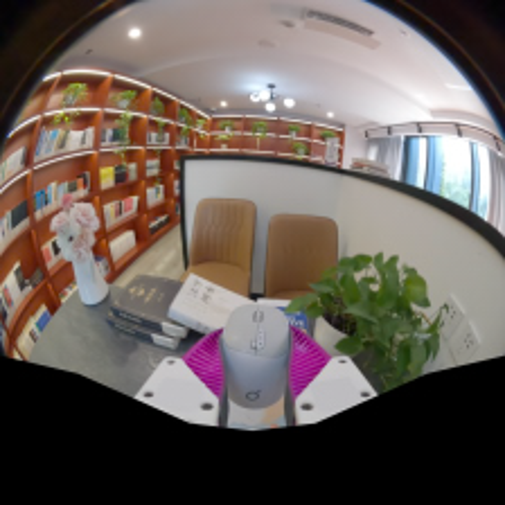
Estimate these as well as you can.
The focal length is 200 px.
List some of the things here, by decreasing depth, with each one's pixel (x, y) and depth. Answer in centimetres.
1. green potted plant: [298, 147], 388.7 cm
2. green potted plant: [260, 129], 383.3 cm
3. green potted plant: [224, 125], 382.6 cm
4. green potted plant: [294, 129], 374.1 cm
5. gray curtain: [388, 152], 269.5 cm
6. ceiling light fixture: [267, 95], 184.0 cm
7. green potted plant: [156, 107], 183.1 cm
8. brown leather chair: [222, 249], 130.8 cm
9. brown leather chair: [298, 251], 100.4 cm
10. black book: [145, 300], 46.0 cm
11. white book: [201, 305], 44.7 cm
12. black book: [145, 334], 40.8 cm
13. white vase: [325, 334], 37.5 cm
14. green potted plant: [375, 307], 25.0 cm

